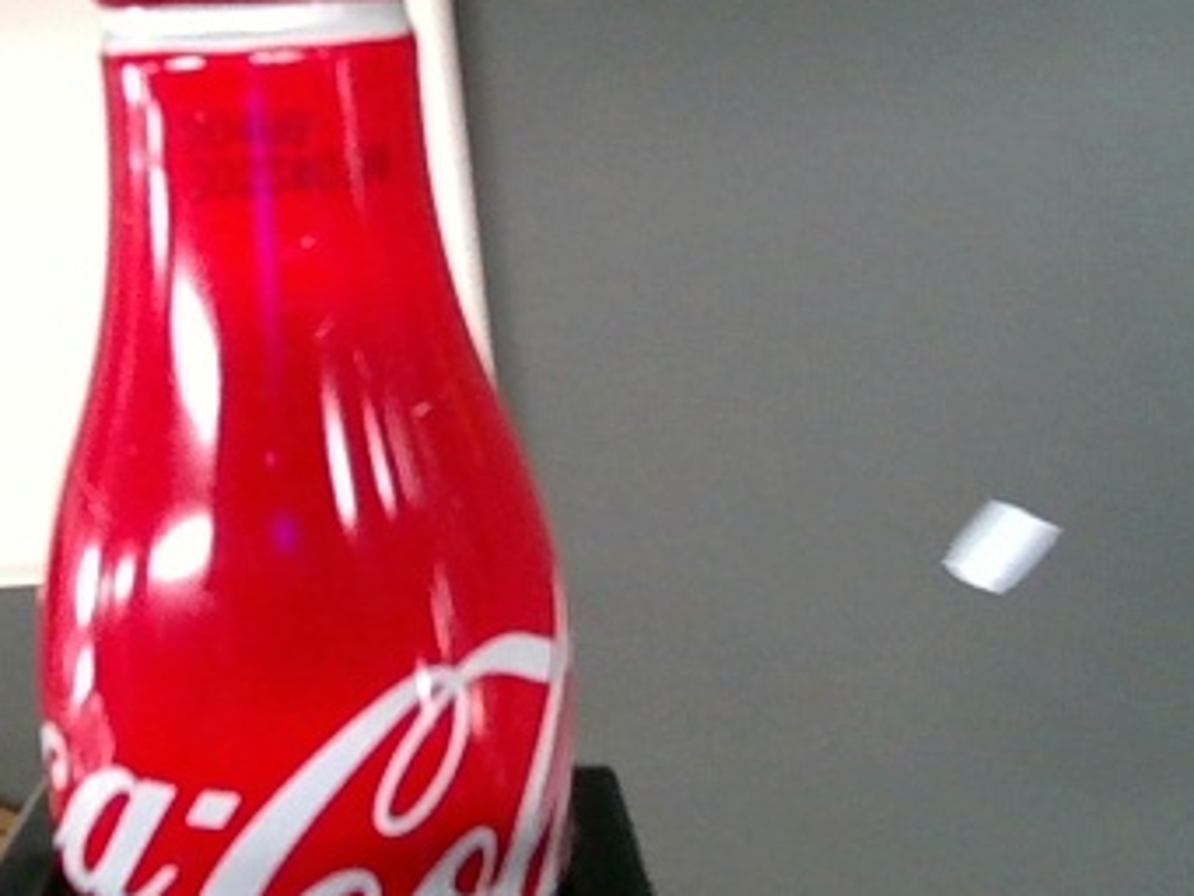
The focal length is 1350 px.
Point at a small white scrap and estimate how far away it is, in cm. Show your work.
Location: (996, 551)
Edges: (964, 581), (1028, 516)
Size in the image = √((1028 − 964)² + (581 − 516)²) = 91 px
True size ≈ 3.0 cm
Depth = focal length × true size / size in the image = 1350 × 3.0 / 91 = 44.5 cm
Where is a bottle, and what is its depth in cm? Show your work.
Location: (302, 596)
Edges: (64, 484), (530, 484)
Size in the image = 530 − 64 = 466 px
True size ≈ 4.0 cm
Depth = focal length × true size / size in the image = 1350 × 4.0 / 466 = 11.6 cm
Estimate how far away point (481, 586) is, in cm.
11.1
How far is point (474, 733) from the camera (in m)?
0.11
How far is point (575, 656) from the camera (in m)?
0.48
